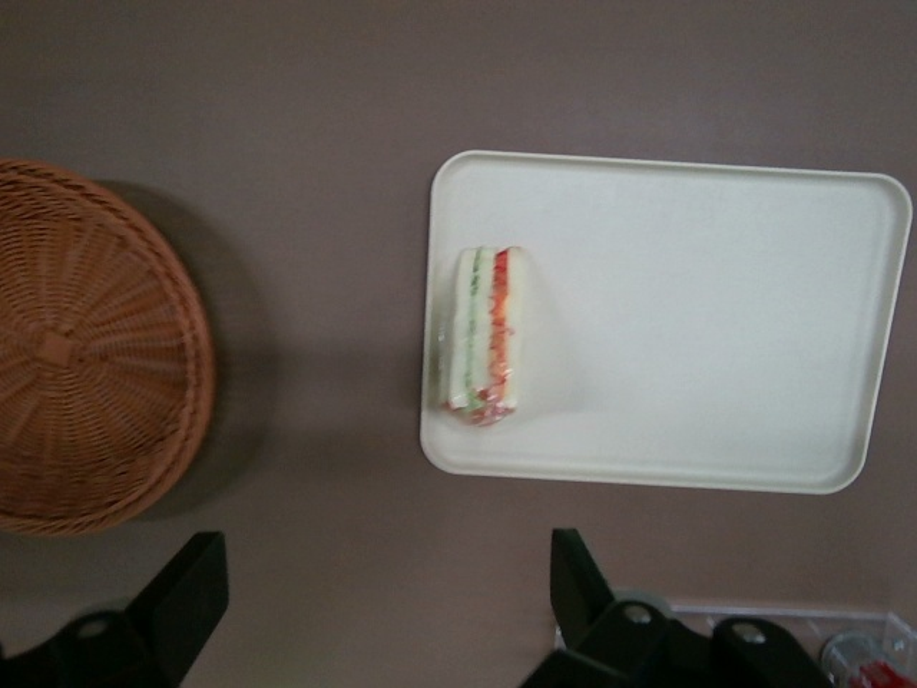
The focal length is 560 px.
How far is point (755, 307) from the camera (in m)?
0.459
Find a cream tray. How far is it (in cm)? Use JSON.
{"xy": [702, 314], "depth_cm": 46.2}
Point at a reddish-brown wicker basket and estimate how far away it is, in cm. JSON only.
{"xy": [80, 389], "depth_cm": 47.1}
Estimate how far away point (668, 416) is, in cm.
47.9
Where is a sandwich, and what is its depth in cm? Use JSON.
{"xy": [485, 334], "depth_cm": 42.7}
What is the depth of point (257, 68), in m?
0.440
